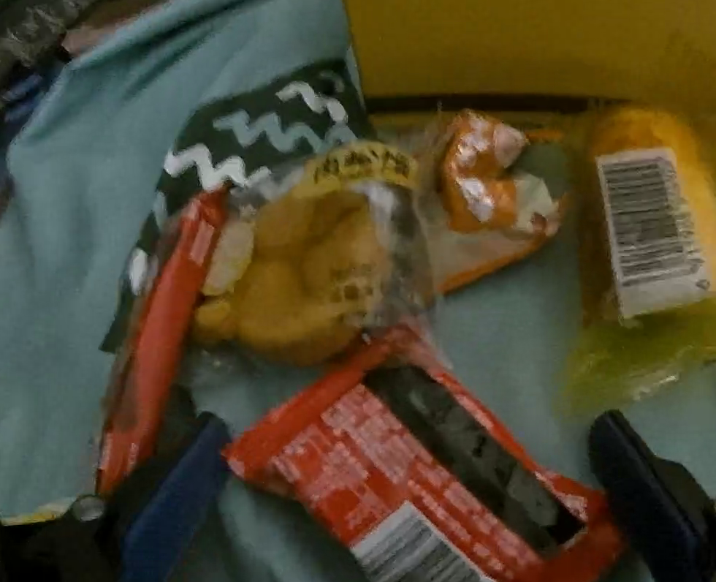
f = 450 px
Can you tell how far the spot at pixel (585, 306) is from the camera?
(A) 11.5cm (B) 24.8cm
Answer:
A
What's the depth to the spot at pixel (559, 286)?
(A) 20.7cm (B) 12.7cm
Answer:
B
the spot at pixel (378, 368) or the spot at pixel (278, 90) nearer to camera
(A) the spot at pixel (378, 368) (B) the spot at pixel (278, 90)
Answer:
A
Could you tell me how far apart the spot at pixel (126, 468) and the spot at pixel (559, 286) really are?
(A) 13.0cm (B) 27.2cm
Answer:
A
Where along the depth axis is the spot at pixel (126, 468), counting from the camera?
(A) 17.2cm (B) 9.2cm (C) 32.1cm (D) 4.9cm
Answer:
B
